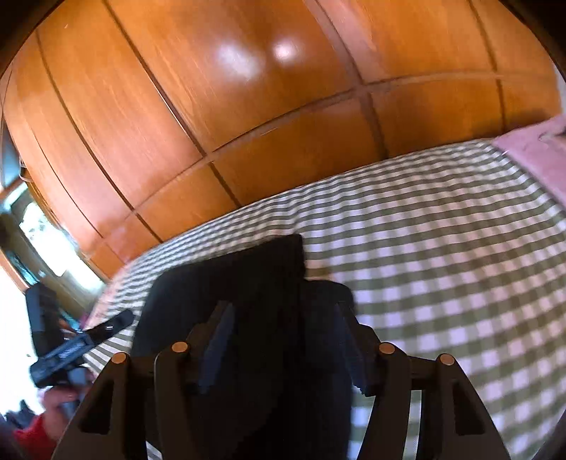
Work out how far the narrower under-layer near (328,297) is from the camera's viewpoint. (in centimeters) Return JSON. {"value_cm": 19.7}
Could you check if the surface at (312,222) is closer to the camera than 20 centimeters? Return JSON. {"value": false}
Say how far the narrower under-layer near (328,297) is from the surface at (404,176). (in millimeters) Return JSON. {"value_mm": 232}
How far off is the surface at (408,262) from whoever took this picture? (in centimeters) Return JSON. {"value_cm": 18.6}
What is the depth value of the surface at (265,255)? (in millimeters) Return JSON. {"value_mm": 282}
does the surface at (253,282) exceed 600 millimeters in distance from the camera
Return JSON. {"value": false}
